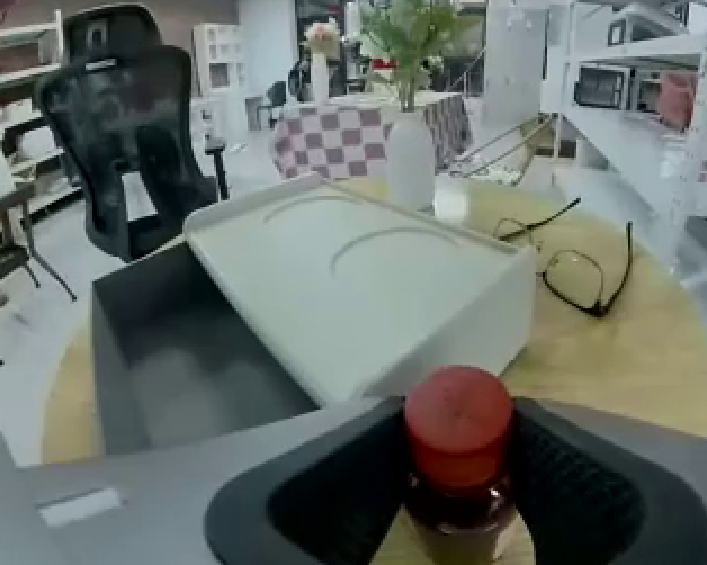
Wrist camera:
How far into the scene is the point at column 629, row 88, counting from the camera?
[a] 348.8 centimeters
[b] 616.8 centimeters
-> [a] 348.8 centimeters
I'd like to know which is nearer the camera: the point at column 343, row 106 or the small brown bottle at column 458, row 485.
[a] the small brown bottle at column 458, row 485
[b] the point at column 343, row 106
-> [a] the small brown bottle at column 458, row 485
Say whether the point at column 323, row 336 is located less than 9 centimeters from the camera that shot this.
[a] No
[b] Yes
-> [a] No
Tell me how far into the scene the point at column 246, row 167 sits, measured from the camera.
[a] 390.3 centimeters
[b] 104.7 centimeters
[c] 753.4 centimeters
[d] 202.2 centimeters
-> [a] 390.3 centimeters
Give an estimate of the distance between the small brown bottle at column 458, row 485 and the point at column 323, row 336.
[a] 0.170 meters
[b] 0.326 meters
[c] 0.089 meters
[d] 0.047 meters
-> [c] 0.089 meters
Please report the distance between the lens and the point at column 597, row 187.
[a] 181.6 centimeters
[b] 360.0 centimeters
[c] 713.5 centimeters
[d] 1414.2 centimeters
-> [a] 181.6 centimeters
